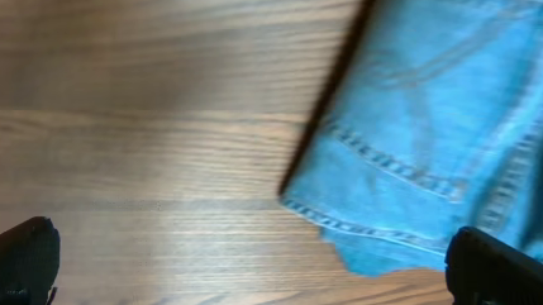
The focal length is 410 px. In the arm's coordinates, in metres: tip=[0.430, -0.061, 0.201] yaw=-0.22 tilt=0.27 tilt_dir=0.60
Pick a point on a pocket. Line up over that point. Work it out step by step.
Pocket: at (444, 84)
Going straight down, the gripper lands at: (200, 69)
Offset right in the picture ~ 0.153 m
Offset up in the picture ~ -0.002 m
Picture right, in the arm's axes = (cos(yaw), sin(yaw)) = (cos(-0.22), sin(-0.22)) = (0.976, -0.218)
Picture up, in the arm's axes = (-sin(yaw), cos(yaw)) = (0.218, 0.976)
Move = offset right * picture right + offset up * picture up = 0.153 * (0.976, -0.218) + (-0.002) * (0.218, 0.976) = (0.149, -0.035) m
New position = tip + move = (0.430, -0.061) + (0.149, -0.035) = (0.579, -0.096) m
Length of the move = sqrt(0.149**2 + (-0.035)**2) = 0.153 m
Lined up before the move (within 0.02 m)? 0.153 >= 0.02, so no
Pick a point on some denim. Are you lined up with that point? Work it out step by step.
Denim: at (489, 109)
Going straight down, the gripper lands at: (200, 69)
Offset right in the picture ~ 0.184 m
Offset up in the picture ~ -0.018 m
Picture right, in the arm's axes = (cos(yaw), sin(yaw)) = (cos(-0.22), sin(-0.22)) = (0.976, -0.218)
Picture up, in the arm's axes = (-sin(yaw), cos(yaw)) = (0.218, 0.976)
Move = offset right * picture right + offset up * picture up = 0.184 * (0.976, -0.218) + (-0.018) * (0.218, 0.976) = (0.176, -0.058) m
New position = tip + move = (0.430, -0.061) + (0.176, -0.058) = (0.606, -0.119) m
Length of the move = sqrt(0.176**2 + (-0.058)**2) = 0.185 m
Lined up (within 0.02 m)? 0.185 >= 0.02, so no
